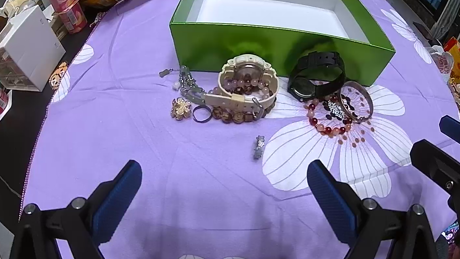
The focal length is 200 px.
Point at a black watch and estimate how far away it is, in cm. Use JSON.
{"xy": [300, 86], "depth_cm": 23.0}
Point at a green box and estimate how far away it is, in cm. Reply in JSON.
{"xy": [278, 15], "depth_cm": 32.2}
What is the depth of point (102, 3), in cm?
33.9
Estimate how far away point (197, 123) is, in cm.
21.2
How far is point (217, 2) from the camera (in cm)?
34.3
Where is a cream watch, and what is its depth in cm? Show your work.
Pixel: (251, 68)
Edge pixels: (236, 111), (252, 54)
Span in pixels = √((252 − 236)² + (111 − 54)²) = 59 px
True span ≈ 6.2 cm
Depth = focal length × true span / span in pixels = 200 × 6.2 / 59 = 21.0 cm
